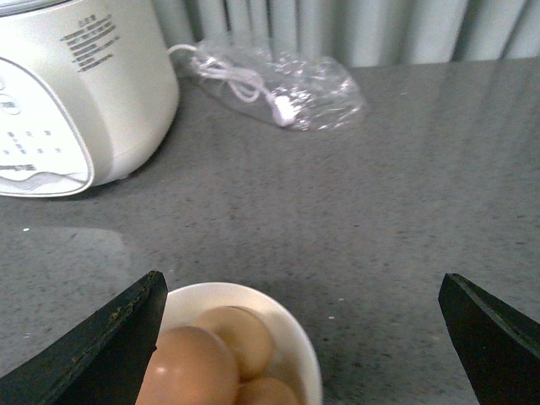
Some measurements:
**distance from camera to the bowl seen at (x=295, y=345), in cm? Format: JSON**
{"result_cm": 17.8}

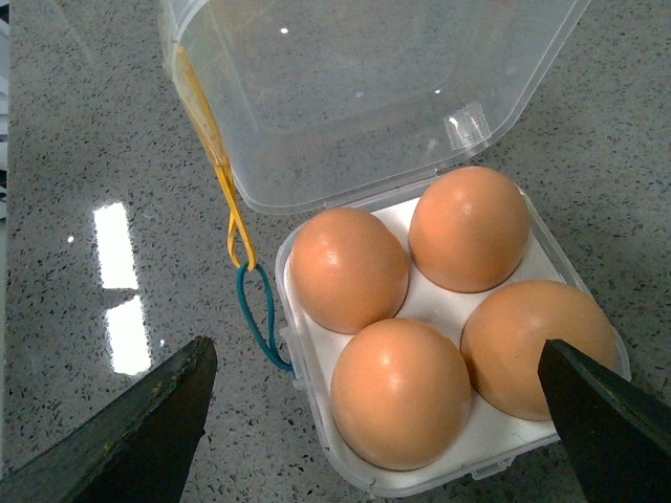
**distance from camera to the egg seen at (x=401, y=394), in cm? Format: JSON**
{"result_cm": 11.2}

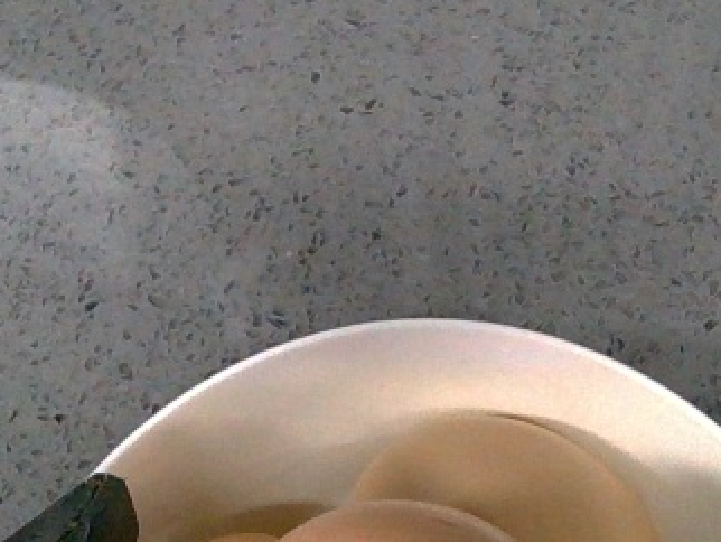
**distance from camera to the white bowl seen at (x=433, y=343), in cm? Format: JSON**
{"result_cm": 13.7}

